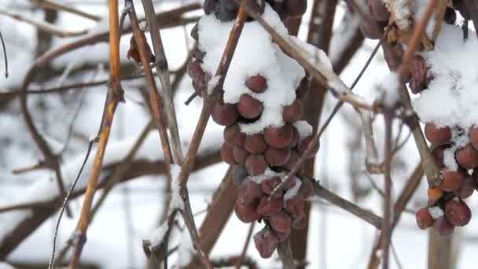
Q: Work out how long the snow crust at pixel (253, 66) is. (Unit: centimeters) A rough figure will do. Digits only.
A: 7
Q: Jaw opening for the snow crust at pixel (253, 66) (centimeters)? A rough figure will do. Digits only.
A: 4
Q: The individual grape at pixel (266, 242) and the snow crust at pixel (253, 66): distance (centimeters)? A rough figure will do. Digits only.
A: 10
